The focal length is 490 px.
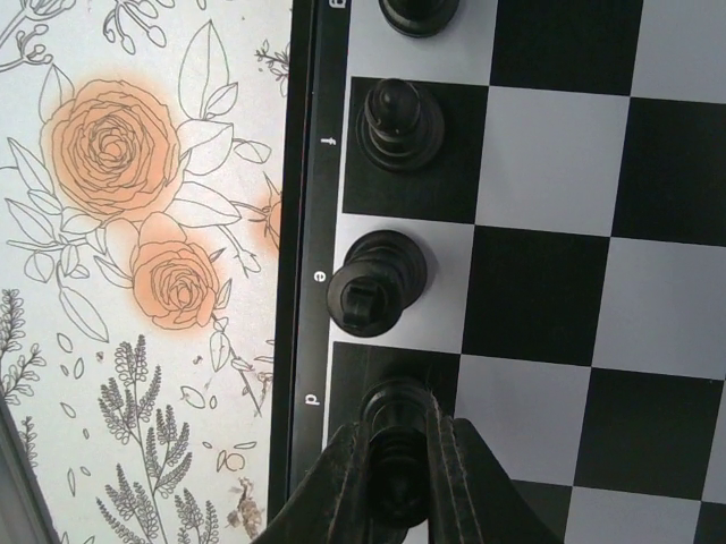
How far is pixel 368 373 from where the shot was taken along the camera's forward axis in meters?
0.123

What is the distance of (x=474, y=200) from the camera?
11.3cm

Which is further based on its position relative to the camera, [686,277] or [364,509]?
[686,277]

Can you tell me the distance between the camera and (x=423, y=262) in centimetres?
11.6

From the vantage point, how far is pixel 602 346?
0.113 metres

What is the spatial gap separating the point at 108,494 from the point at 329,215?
0.117 m

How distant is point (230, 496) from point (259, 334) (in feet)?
0.173

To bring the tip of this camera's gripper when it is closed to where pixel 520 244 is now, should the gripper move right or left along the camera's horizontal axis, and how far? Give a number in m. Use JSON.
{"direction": "right", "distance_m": 0.029}

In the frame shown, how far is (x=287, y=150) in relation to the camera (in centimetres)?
12.0

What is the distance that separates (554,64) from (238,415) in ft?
0.416

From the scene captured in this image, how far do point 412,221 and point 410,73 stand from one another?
34 mm

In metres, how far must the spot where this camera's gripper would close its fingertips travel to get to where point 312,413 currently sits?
0.038

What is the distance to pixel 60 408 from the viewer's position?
156mm

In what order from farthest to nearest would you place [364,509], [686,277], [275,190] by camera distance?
[275,190] > [686,277] > [364,509]

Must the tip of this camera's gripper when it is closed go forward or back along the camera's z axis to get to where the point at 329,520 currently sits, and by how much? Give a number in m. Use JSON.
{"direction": "back", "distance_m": 0.038}

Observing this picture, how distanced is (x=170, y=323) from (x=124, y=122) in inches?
2.29

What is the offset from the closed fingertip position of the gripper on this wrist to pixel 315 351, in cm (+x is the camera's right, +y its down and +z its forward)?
(-2.0, -1.5, 2.9)

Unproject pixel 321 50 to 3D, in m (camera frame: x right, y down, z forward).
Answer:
(-0.009, -0.051, 0.114)

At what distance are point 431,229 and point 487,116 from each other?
0.095ft

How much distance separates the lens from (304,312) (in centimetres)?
12.3

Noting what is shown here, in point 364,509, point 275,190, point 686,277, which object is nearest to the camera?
point 364,509

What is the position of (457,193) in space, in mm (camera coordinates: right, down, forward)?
(22, -19, 114)

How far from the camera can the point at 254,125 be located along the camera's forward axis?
0.135 m

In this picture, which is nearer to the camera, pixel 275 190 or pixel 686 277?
pixel 686 277

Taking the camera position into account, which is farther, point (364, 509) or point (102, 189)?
point (102, 189)

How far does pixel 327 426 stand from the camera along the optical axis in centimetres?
12.6

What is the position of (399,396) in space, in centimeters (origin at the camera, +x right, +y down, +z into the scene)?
(0.8, 2.8, 11.0)
